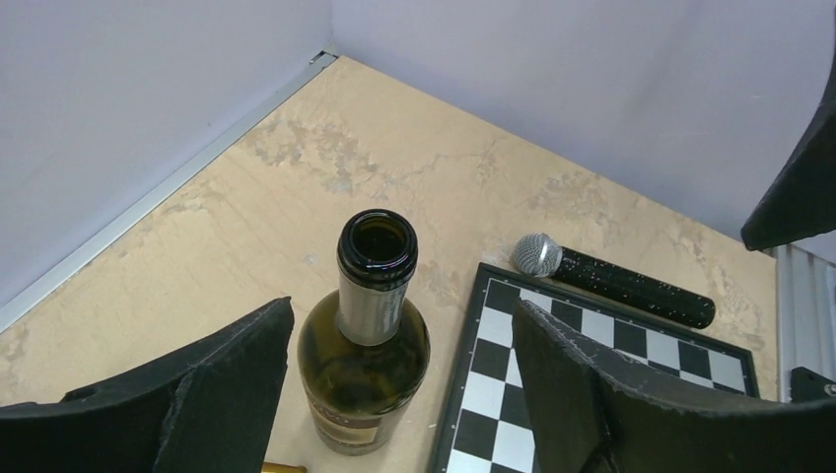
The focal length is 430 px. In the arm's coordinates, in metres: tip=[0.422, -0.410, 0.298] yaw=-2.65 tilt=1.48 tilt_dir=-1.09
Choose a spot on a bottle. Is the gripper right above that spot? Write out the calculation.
Bottle: pixel (364, 339)
Going straight down, the gripper lands at: (387, 380)
Gap right in the image ≈ -0.012 m
Gap up in the image ≈ 0.009 m
Image right, in the arm's axes = (cos(yaw), sin(yaw)) = (cos(-2.65), sin(-2.65)) = (-0.882, -0.472)
Image up, in the arm's axes = (-sin(yaw), cos(yaw)) = (0.472, -0.882)
Move = gap right × image right + gap up × image up = -0.012 × (-0.882, -0.472) + 0.009 × (0.472, -0.882) = (0.015, -0.002) m
Target = tip + move = (0.422, -0.410) + (0.015, -0.002) = (0.437, -0.412) m
Distance to move = √(0.015² + (-0.002)²) = 0.015 m
Lined up (within 0.02 m)? 0.015 < 0.02, so yes
